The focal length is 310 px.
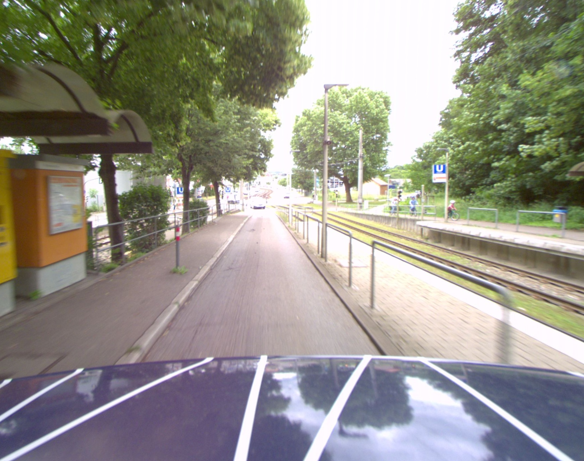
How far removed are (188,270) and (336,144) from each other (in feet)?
145

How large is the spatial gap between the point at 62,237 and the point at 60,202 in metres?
0.54

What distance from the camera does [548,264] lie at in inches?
458

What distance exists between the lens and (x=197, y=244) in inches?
412

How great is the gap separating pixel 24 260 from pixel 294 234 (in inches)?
446

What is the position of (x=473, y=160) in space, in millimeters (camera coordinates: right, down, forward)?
(12011, -4797, 21467)

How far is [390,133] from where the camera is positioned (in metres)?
53.4

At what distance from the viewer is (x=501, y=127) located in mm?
18258

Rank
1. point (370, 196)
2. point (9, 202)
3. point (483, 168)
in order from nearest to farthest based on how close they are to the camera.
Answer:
1. point (9, 202)
2. point (483, 168)
3. point (370, 196)

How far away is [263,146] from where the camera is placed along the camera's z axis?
77.4ft

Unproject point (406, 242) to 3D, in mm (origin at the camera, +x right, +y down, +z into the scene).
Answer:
(6711, 665, 19199)

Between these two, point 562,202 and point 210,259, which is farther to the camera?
point 562,202

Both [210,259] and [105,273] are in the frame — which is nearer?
[105,273]

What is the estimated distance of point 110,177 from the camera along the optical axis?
7.11m

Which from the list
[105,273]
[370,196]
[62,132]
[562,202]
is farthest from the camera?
[370,196]

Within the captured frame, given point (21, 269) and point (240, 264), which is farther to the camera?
point (240, 264)

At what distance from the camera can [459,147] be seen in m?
21.3

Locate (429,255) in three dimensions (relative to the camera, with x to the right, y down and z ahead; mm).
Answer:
(6307, 1120, 15142)

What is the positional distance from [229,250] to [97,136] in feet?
22.7

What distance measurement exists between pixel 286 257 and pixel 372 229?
55.8 ft

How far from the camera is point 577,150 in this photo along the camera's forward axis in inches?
690

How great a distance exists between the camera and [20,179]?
3.68 meters

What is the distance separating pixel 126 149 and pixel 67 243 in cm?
175
